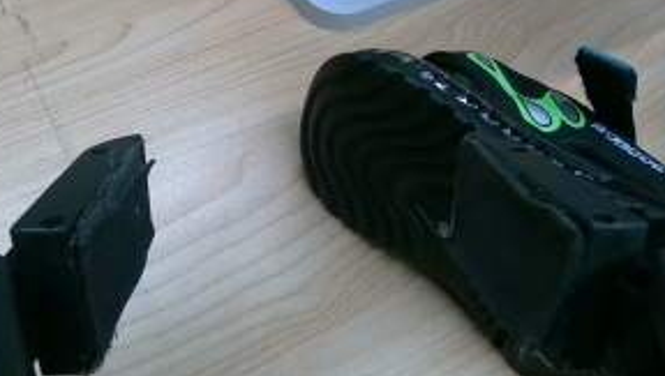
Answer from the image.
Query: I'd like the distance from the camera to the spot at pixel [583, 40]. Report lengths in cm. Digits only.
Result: 31.9
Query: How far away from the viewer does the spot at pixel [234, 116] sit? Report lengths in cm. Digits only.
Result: 23.4
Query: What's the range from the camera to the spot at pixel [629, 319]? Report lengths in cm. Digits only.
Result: 7.7
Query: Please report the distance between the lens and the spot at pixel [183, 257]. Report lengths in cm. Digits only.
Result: 19.5
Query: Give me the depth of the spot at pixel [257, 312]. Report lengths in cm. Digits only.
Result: 19.1
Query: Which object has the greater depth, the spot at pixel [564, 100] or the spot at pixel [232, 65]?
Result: spot at pixel [232, 65]
